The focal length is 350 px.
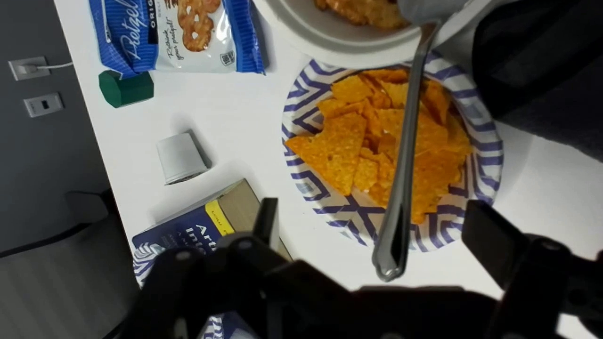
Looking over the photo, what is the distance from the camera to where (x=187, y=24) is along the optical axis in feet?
0.930

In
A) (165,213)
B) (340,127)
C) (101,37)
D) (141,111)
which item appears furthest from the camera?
(165,213)

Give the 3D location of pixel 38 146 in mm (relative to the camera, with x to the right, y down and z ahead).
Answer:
(-1002, -93, 1304)

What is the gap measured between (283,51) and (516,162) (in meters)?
0.184

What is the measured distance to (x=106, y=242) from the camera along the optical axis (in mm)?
1319

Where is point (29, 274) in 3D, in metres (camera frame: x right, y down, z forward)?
(-0.898, 0.341, 1.134)

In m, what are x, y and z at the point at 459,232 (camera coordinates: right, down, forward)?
(0.089, 0.036, 0.198)

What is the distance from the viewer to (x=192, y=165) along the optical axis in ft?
1.209

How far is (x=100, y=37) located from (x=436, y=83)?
0.298 metres

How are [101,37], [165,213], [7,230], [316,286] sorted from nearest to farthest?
[316,286], [101,37], [165,213], [7,230]

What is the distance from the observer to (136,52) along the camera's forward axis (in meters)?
0.318

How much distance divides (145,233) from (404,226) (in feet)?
1.325

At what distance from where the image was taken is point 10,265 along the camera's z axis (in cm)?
109.8

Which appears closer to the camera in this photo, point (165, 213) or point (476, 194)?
point (476, 194)

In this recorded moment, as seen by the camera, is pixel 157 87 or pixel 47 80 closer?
pixel 157 87

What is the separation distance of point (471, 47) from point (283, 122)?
0.428ft

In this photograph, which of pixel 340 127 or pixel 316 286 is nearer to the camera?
pixel 316 286

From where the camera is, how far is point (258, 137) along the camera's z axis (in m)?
0.331

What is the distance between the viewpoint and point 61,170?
4.508 feet

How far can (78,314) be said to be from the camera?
4.006 ft

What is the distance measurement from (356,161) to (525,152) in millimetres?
106

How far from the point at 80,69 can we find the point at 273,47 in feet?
1.094

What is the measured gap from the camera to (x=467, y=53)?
0.683 feet
